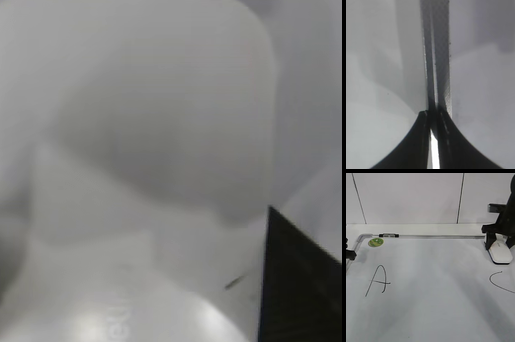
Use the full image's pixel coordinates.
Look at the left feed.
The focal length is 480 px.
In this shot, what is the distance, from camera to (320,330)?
80 mm

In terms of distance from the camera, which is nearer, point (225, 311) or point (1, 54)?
point (1, 54)

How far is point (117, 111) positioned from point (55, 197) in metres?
0.02

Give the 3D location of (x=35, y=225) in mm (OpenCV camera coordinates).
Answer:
(-28, 11, 97)

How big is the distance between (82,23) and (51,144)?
24 mm

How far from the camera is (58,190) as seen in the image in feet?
0.31

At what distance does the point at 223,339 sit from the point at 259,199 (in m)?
0.03

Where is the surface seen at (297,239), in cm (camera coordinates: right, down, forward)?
(2.5, 1.3, 10.1)

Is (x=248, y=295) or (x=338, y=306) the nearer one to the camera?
(x=338, y=306)

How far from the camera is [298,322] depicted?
0.09m

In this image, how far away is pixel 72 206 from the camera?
3.79 inches

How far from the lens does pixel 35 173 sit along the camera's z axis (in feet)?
0.30

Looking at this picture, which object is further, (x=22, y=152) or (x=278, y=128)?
(x=278, y=128)

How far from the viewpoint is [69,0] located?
84 mm

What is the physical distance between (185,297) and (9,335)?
0.127 ft

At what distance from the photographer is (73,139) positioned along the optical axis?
91 millimetres

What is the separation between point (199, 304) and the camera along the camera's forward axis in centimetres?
10.8

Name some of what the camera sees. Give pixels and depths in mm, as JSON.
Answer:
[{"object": "eraser", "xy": [121, 131], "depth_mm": 91}]
